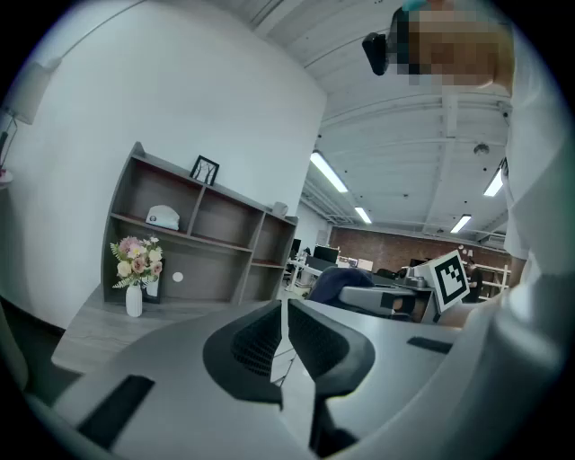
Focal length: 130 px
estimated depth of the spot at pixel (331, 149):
2.19 m
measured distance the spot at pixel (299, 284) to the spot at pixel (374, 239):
3.25 m
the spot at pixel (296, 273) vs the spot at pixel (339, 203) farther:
the spot at pixel (339, 203)
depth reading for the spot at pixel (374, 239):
4.52 m
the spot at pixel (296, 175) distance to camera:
1.00 m
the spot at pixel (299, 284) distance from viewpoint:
3.50 m
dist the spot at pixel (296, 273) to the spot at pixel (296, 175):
2.93 m
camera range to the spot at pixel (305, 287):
3.36 m
